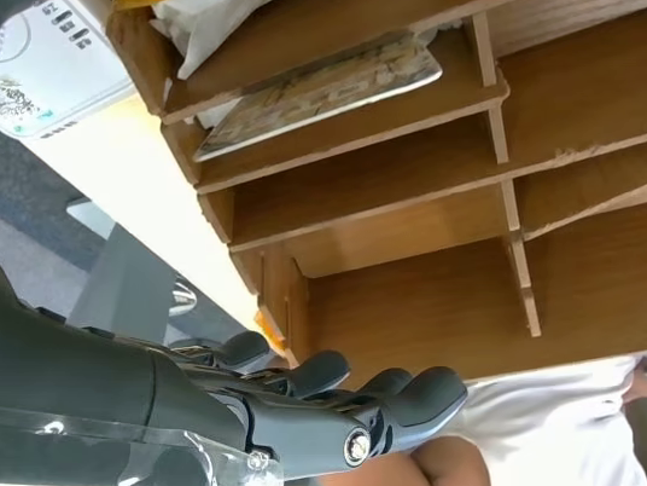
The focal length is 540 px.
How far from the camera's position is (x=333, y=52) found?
0.516 ft

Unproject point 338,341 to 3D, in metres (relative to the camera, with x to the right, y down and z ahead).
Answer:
(0.007, 0.045, 0.250)

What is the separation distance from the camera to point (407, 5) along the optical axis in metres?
0.157

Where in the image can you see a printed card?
(322, 80)

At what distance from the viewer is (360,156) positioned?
20.2cm

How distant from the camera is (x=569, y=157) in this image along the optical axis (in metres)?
0.175

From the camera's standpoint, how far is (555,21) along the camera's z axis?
7.82 inches

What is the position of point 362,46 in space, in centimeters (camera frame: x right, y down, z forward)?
(1.1, -5.7, 15.7)

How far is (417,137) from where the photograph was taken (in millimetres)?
198

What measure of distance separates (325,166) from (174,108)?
0.198ft

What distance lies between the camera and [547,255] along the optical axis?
0.788 ft

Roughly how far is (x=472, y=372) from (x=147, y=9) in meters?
0.183

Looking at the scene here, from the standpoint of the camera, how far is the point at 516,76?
0.658 ft

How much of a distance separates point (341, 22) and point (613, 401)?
0.790 m

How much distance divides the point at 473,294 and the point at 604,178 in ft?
0.250

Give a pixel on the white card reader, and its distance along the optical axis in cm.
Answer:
[38, 62], 21.5 cm
